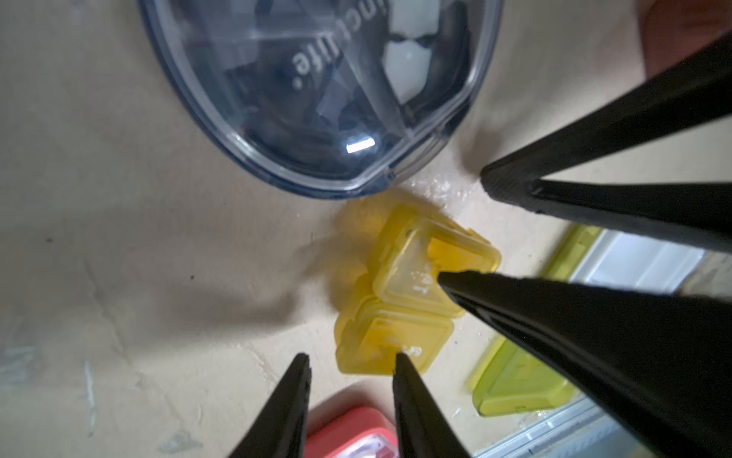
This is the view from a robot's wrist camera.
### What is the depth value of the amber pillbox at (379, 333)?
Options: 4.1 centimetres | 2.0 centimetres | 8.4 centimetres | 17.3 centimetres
8.4 centimetres

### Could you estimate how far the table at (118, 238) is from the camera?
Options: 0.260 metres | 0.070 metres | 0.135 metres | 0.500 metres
0.070 metres

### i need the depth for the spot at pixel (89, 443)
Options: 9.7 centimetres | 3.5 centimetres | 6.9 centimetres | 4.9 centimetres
9.7 centimetres

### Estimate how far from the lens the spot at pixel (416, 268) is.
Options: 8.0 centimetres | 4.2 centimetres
8.0 centimetres

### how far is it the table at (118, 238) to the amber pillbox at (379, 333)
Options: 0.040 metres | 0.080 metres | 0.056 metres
0.080 metres

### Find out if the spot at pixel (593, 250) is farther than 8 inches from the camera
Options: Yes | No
No

